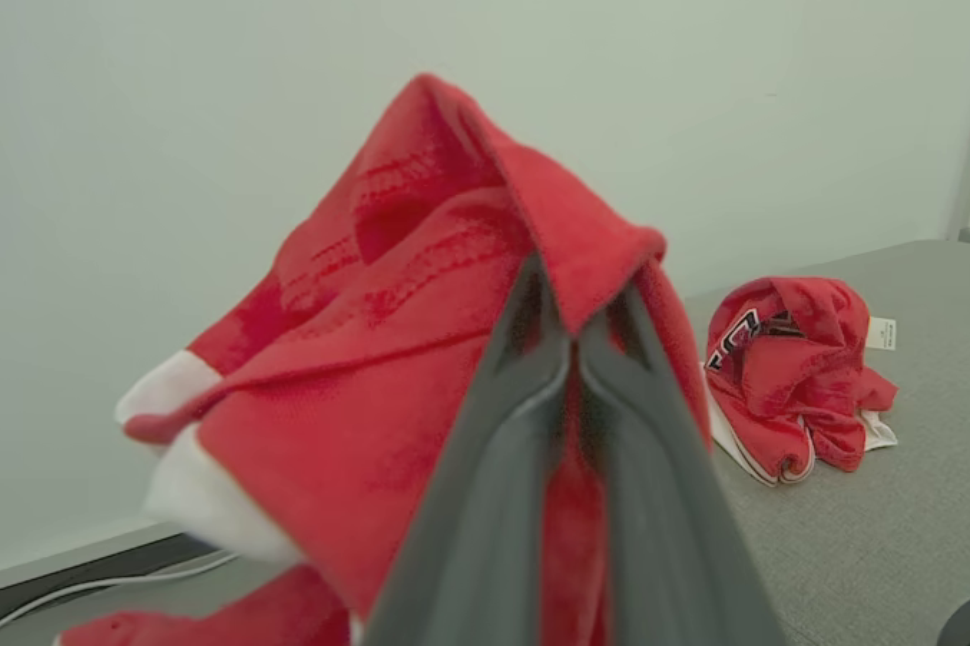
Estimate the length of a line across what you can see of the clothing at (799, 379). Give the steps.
True size ~ 14.4 cm
Endpoints: (775, 278), (818, 458)
Size in the image = sqrt((818 - 775)**2 + (458 - 278)**2) = 185 px
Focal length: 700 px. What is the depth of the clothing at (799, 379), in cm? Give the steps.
Distance from the camera = focal length * true size / size in the image = 700 * 14.4 / 185 = 54.5 cm
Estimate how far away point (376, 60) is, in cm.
78.3
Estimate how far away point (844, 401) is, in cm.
54.3
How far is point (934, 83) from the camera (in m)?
1.497
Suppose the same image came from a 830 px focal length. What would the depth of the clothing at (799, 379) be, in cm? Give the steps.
Distance from the camera = focal length * true size / size in the image = 830 * 14.4 / 185 = 64.6 cm
